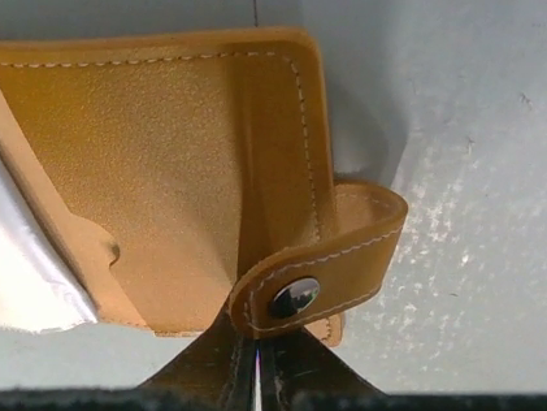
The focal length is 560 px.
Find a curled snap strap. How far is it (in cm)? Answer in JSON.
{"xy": [316, 275], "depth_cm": 9.7}
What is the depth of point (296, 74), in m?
0.09
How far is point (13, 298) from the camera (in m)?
0.17
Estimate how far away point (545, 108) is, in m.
0.10
